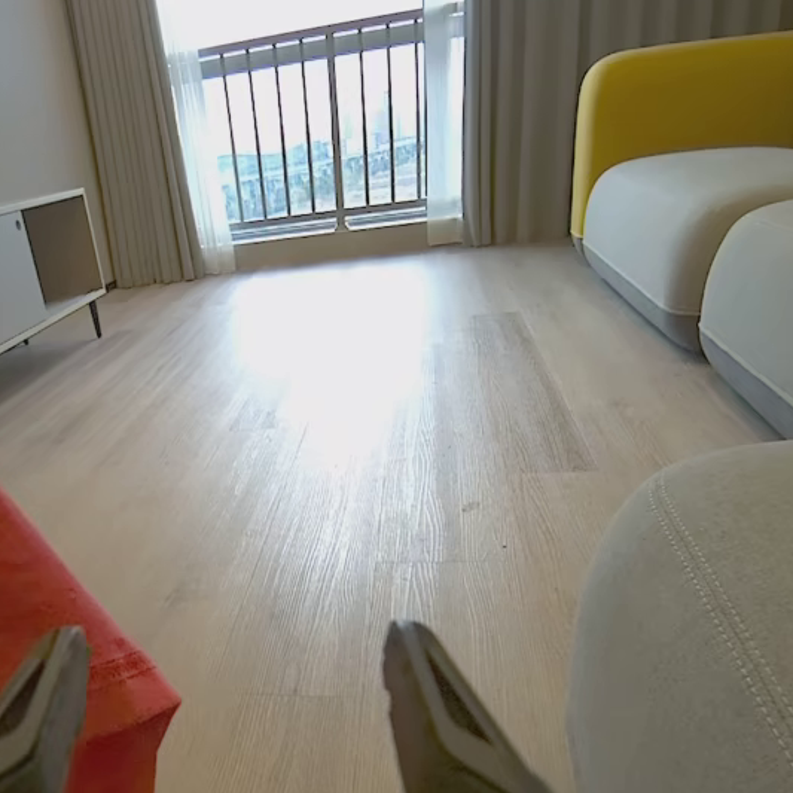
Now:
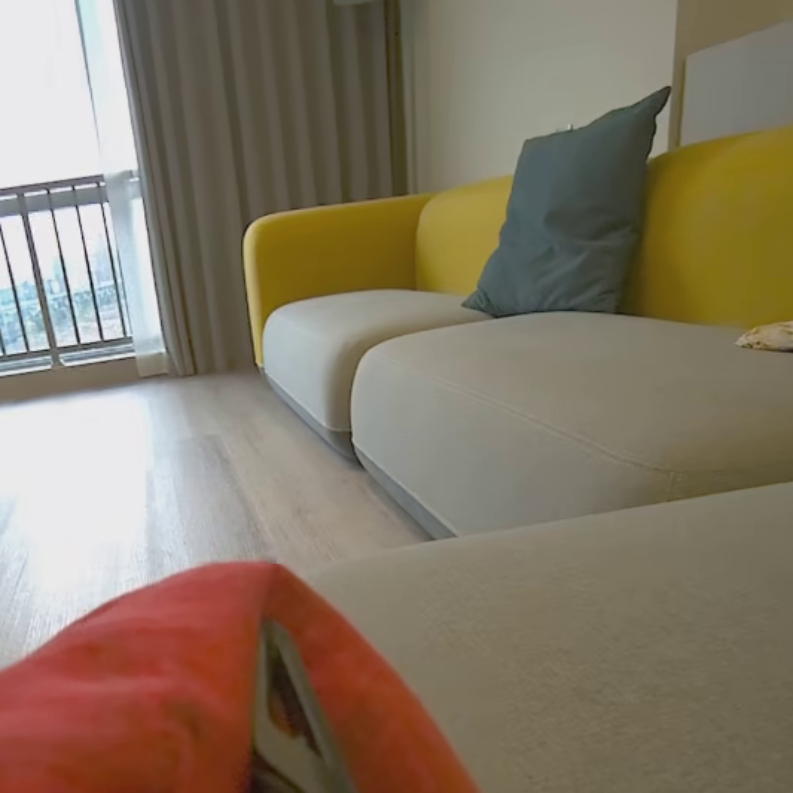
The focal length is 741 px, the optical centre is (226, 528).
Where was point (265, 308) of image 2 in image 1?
[597, 166]
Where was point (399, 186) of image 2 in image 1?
[789, 19]
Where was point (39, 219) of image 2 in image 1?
[345, 63]
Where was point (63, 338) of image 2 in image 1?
[352, 199]
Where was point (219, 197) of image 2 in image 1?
[555, 37]
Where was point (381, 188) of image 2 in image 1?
[765, 21]
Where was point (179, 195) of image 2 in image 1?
[507, 35]
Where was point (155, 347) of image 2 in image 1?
[451, 212]
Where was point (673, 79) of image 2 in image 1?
out of view
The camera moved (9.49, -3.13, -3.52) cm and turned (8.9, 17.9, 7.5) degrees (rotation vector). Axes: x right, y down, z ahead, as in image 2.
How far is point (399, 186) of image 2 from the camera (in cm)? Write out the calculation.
In image 1: (789, 19)
Lens distortion: too large to triangulate
Depth by eye ≈ 341.1 cm
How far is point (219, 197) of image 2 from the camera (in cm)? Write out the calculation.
In image 1: (555, 37)
Lens distortion: too large to triangulate
Depth by eye ≈ 334.0 cm
